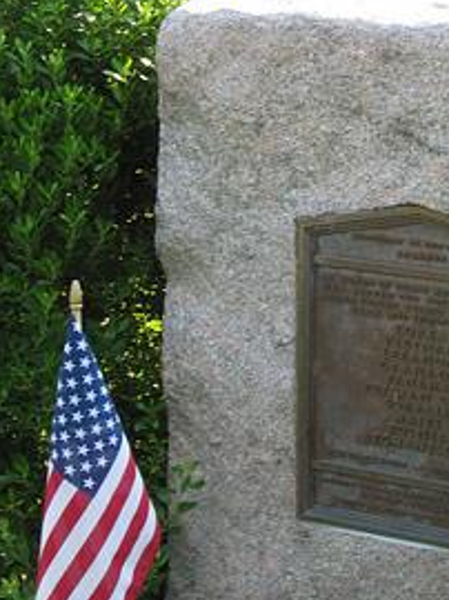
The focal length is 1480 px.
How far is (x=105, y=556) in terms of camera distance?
3714mm

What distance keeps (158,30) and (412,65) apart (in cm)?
97

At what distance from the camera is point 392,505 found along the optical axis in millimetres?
4159

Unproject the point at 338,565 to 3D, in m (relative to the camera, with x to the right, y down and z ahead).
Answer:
(0.33, 0.76, 4.25)

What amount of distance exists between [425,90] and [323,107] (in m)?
0.31

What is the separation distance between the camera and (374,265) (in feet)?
13.1

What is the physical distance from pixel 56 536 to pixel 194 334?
89cm

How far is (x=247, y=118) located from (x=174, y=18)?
37 cm

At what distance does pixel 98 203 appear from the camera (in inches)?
183

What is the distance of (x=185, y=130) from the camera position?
422 centimetres

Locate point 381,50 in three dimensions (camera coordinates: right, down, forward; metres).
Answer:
(0.41, -0.66, 3.85)

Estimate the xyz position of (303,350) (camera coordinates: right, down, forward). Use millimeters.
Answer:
(222, 140, 4155)

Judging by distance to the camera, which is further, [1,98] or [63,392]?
[1,98]

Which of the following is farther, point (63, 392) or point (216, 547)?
point (216, 547)

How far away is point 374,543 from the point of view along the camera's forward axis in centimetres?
417

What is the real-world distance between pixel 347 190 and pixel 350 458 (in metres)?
0.78

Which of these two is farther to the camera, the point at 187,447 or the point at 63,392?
the point at 187,447

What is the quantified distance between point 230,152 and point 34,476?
3.85 feet

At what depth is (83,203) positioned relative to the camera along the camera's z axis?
441cm

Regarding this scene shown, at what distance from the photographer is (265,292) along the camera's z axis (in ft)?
13.8

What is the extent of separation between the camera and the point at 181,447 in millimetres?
4458
